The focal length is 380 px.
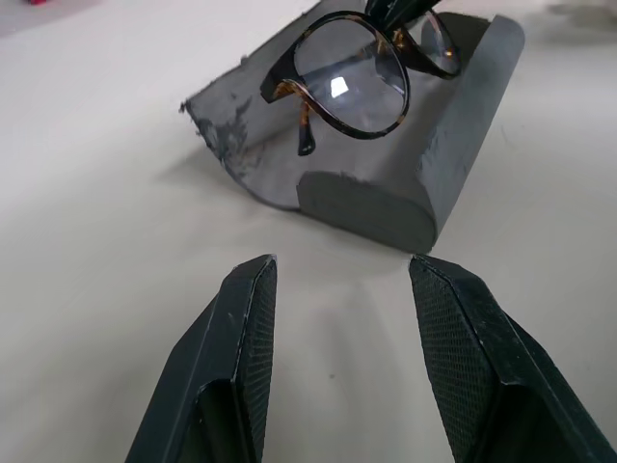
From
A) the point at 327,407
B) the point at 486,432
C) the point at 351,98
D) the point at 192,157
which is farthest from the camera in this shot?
the point at 192,157

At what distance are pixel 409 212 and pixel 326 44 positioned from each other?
73mm

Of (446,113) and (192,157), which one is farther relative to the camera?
(192,157)

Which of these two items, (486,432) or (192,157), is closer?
(486,432)

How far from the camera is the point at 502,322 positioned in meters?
0.07

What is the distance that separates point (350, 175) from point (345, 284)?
4.0 cm

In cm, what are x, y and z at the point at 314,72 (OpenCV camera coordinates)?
(0.2, -6.2, 14.4)

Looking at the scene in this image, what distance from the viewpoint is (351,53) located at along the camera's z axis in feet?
0.48

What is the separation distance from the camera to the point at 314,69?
0.14 meters

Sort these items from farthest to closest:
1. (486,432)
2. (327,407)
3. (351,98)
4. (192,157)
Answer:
(192,157) > (351,98) > (327,407) > (486,432)

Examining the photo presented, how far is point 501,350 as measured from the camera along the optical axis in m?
0.06

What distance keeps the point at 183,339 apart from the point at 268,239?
9.1 cm

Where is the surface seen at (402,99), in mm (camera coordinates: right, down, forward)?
(37, -53, 149)

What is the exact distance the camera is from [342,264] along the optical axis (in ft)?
0.48

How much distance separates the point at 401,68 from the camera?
0.492ft

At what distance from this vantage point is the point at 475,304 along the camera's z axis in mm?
72

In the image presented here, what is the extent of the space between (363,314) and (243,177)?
0.293ft

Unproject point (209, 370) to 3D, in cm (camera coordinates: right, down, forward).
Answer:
(-1.6, 2.2, 6.1)

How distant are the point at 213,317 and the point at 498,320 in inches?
2.07

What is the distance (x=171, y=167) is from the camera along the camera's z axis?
0.20 meters

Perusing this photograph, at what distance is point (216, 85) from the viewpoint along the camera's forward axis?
166mm

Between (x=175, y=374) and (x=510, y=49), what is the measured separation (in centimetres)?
21.2

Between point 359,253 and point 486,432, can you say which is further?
point 359,253
